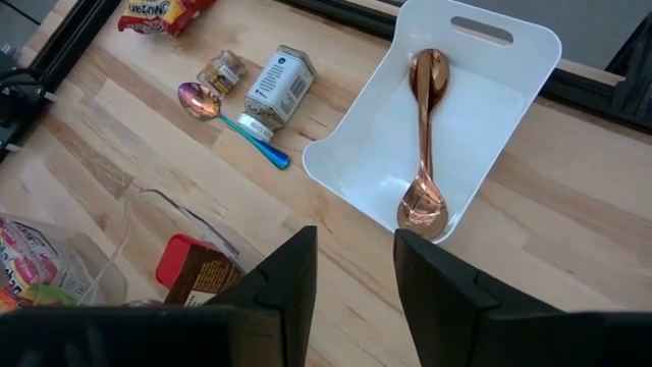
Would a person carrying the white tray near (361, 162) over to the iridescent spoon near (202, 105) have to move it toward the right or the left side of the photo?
left
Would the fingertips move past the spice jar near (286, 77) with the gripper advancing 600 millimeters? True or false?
true
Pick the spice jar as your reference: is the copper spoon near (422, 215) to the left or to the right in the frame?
right
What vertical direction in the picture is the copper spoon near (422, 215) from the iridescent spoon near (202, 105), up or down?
down
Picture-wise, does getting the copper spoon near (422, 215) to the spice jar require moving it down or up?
up
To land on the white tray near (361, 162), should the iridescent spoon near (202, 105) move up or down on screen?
down
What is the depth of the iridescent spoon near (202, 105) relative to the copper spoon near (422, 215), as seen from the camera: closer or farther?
farther
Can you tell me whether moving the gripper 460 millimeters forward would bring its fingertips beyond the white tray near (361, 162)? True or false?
true
